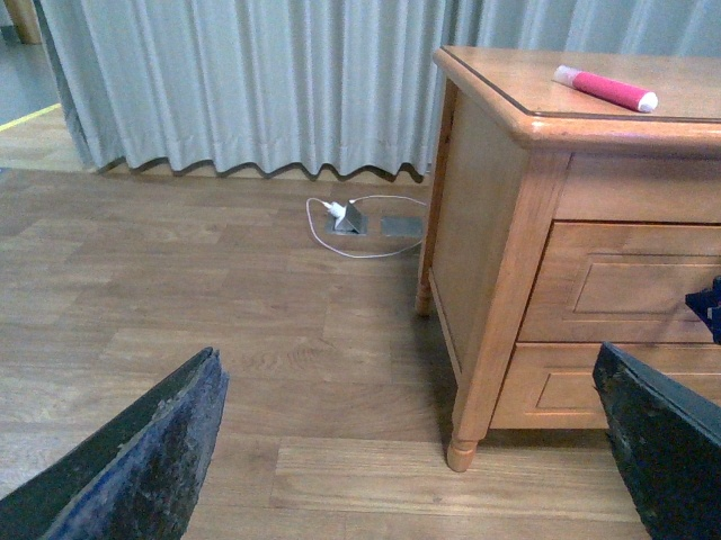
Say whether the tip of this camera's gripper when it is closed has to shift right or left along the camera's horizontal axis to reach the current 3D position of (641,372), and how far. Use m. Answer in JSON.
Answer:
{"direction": "right", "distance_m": 0.047}

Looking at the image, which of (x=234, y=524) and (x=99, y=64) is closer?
(x=234, y=524)

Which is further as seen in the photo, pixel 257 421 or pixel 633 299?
pixel 257 421

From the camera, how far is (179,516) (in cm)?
8.6

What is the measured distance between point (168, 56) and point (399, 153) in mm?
756

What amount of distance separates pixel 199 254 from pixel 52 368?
1.370ft

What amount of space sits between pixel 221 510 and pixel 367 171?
48.74 inches

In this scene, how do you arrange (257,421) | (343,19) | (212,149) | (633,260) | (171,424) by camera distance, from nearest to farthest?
(171,424), (633,260), (257,421), (343,19), (212,149)

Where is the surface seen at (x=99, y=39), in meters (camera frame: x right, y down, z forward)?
(-0.738, -0.672, 1.263)

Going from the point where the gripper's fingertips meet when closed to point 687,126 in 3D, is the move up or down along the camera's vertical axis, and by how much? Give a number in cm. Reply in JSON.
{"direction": "up", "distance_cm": 14.0}

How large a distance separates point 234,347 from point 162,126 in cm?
91.0

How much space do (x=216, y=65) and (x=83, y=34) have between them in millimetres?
385

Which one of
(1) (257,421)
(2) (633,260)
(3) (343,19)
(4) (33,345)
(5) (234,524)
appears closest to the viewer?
(2) (633,260)

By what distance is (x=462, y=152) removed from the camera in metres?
0.598

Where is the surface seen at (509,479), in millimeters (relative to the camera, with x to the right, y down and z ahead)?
(218, 295, 649)

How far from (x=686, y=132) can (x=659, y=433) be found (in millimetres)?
367

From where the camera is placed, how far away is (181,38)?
1288 mm

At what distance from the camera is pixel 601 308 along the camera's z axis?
1.533 ft

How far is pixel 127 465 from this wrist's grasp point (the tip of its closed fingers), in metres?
0.056

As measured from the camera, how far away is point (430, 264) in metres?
0.879

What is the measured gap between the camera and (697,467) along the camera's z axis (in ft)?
0.236

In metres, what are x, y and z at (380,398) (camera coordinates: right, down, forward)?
(0.035, 0.211, 0.775)

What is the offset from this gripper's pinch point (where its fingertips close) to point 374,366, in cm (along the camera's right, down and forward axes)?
(1.9, 14.7, 74.2)

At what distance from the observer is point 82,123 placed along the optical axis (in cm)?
141.0

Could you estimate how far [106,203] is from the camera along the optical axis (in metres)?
1.345

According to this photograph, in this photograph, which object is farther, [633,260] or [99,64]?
[99,64]

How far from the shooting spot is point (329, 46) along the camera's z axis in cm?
129.2
